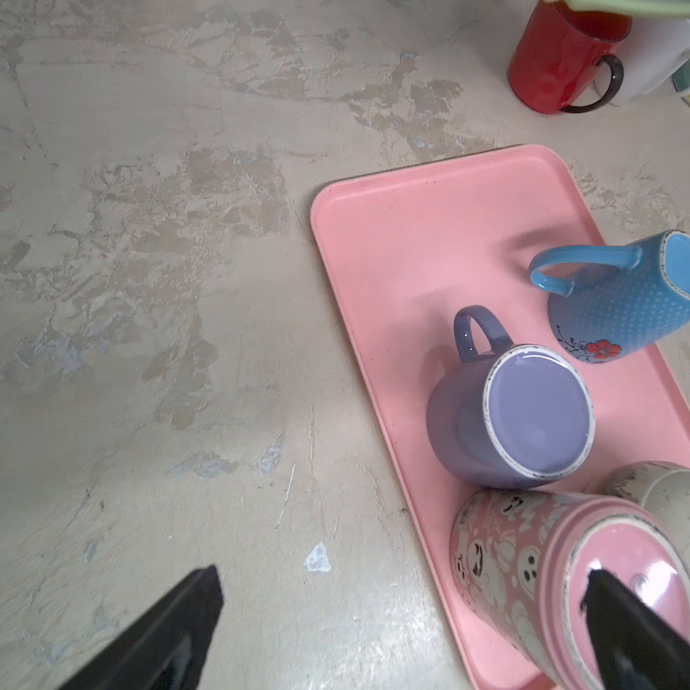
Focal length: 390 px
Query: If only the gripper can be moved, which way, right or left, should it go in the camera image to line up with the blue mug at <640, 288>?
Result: right
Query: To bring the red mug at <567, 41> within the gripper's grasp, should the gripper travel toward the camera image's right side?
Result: yes
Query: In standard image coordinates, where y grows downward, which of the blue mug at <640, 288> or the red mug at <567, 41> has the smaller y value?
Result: the red mug
